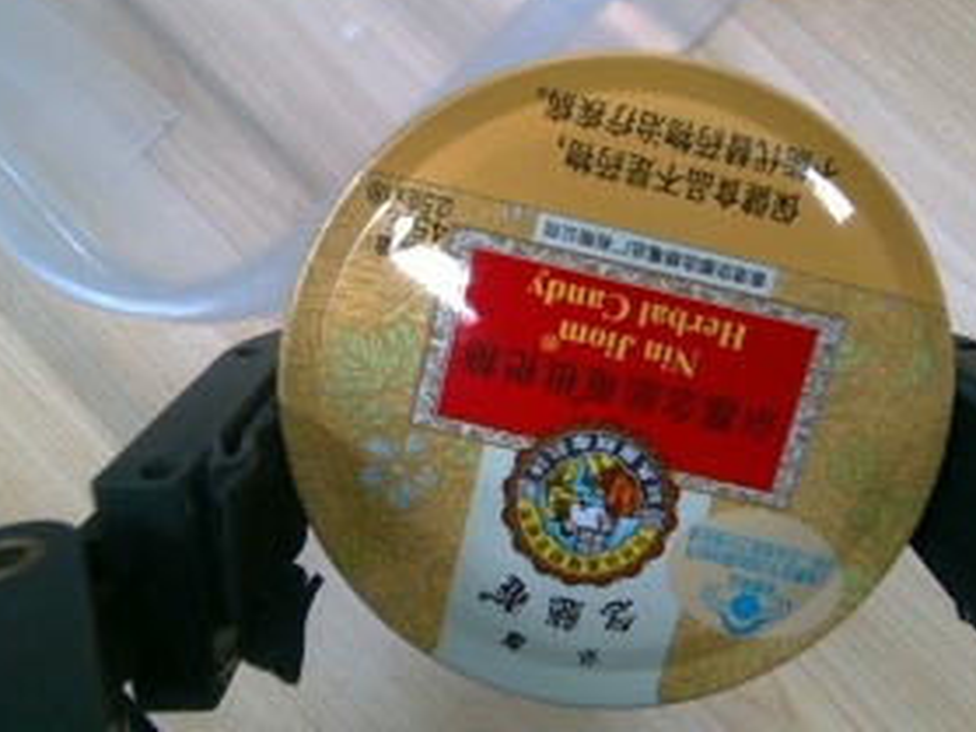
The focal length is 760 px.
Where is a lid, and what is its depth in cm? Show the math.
Location: (613, 387)
Endpoints: (281, 381), (949, 381)
Apparent size = 949 − 281 = 668 px
Real size ≈ 6.5 cm
Depth = focal length × real size ÷ apparent size = 760 × 6.5 ÷ 668 = 7.4 cm
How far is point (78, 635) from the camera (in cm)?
5.2
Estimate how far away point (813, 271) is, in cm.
7.2
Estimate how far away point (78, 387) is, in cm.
21.0
